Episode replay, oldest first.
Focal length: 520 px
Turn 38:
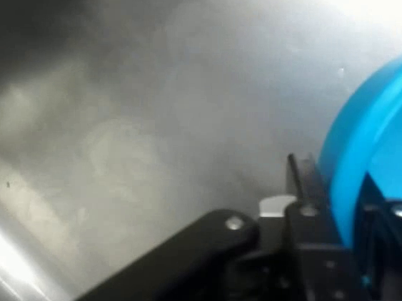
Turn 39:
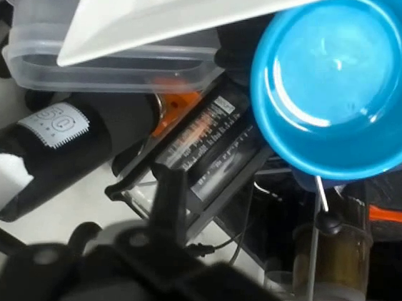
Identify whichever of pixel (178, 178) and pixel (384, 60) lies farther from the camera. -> pixel (384, 60)
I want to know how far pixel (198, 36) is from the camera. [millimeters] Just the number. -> 415
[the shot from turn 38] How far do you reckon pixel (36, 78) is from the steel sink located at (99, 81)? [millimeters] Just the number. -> 39
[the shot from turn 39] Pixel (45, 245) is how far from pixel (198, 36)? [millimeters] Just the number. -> 325
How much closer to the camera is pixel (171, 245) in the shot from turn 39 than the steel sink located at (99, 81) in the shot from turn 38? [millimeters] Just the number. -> 212
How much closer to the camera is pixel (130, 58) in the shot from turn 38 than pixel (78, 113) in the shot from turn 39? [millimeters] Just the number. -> 171
